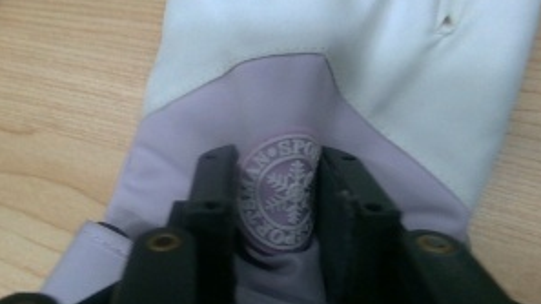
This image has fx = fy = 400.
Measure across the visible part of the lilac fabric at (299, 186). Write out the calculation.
Physical size ≈ 5.7 cm
Opposite edges: (246, 288), (345, 102)
Size in the image = sqrt((345 - 246)^2 + (288 - 102)^2) = 211 px
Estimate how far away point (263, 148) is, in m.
0.094
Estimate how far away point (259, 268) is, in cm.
9.4
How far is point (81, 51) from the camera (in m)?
0.156
